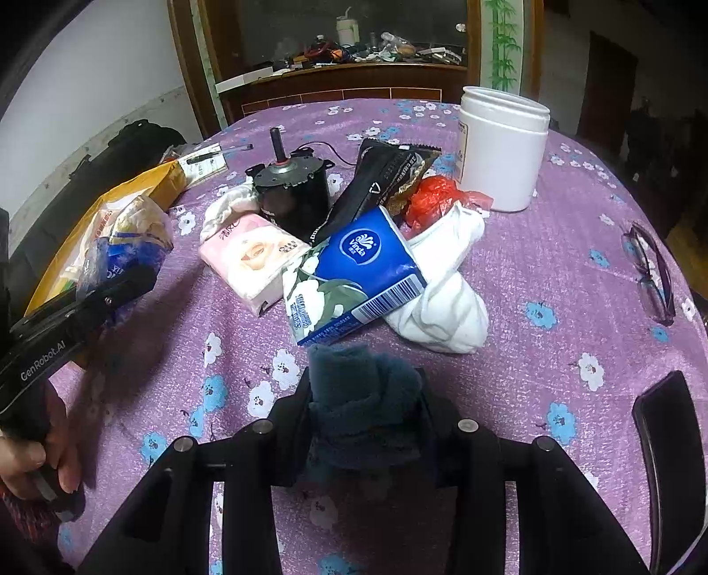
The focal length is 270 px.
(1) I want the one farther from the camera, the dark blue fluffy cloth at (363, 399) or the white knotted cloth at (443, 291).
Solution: The white knotted cloth, it's more distant.
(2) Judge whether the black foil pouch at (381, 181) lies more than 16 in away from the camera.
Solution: no
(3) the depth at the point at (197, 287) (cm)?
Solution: It's 20 cm away.
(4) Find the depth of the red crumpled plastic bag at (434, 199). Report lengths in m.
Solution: Its depth is about 0.19 m.
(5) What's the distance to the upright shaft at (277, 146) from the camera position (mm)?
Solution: The camera is 186 mm from the upright shaft at (277, 146).
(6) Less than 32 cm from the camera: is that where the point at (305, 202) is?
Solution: yes
